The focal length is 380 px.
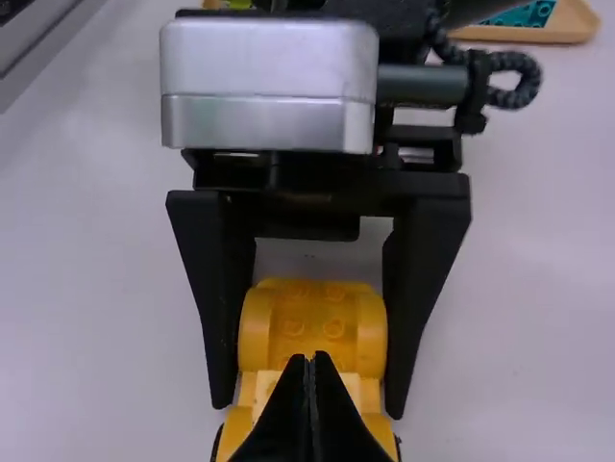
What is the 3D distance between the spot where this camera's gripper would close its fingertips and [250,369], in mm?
53

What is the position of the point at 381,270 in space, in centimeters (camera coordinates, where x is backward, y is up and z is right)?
(-19.3, -1.8, 3.7)

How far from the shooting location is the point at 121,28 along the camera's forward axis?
355 millimetres

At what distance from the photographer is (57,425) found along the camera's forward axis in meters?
0.15

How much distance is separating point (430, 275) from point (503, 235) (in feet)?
0.34

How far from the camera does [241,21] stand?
0.229ft

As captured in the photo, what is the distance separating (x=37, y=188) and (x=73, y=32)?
0.672 ft

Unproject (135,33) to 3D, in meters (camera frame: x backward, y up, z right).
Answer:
(-0.350, 0.189, -0.162)

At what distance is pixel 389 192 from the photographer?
4.98 inches

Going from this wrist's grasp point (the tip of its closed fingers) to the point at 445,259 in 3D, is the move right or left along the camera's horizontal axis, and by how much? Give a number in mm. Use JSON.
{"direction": "right", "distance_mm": 46}

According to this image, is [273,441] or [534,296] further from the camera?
[534,296]

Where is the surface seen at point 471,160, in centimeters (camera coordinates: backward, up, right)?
(-24.6, 4.9, 10.7)

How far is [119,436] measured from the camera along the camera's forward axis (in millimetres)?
144

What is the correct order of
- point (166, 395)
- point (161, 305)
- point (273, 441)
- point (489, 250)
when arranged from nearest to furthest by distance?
1. point (273, 441)
2. point (166, 395)
3. point (161, 305)
4. point (489, 250)

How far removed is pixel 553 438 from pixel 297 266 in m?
0.13

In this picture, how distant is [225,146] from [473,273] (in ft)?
0.52

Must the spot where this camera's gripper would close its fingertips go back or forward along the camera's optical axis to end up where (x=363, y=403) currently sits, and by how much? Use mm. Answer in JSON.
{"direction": "forward", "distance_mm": 37}

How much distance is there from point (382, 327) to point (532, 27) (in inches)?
13.57

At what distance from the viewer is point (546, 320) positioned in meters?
0.18

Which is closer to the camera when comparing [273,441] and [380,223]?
[273,441]

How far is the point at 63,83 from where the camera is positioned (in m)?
0.30

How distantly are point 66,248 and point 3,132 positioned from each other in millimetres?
128

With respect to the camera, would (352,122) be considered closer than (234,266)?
Yes

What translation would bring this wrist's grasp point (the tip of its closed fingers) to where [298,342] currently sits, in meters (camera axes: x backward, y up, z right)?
(-0.049, -0.006, -0.005)

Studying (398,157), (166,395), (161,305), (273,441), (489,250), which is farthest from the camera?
(489,250)

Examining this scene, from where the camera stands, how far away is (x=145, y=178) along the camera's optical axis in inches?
9.12

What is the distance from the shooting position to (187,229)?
13.0 cm
